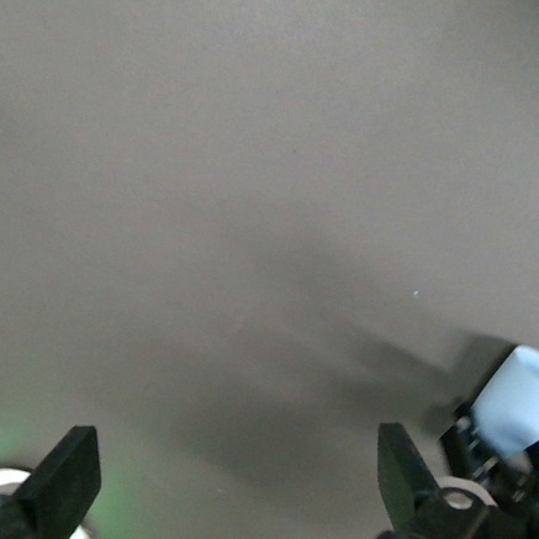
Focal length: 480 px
Along the approach direction, how far is the cup past the fingertips, in millimeters? Number only.
269
Is the tool tip left of the cup?
Yes
